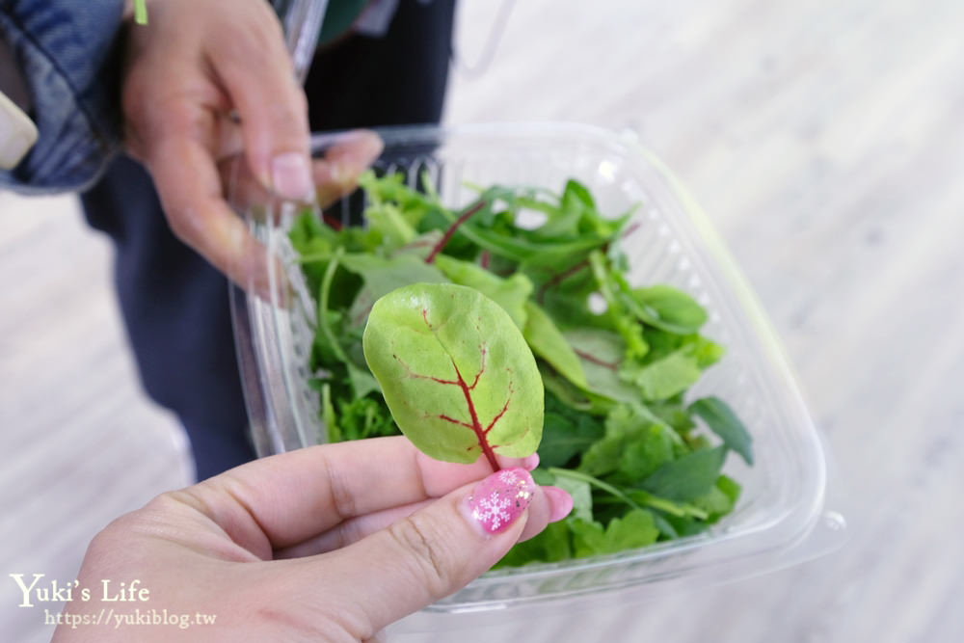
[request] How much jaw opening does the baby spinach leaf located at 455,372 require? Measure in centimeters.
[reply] 3.3 cm
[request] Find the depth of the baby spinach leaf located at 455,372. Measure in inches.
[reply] 9.2 in
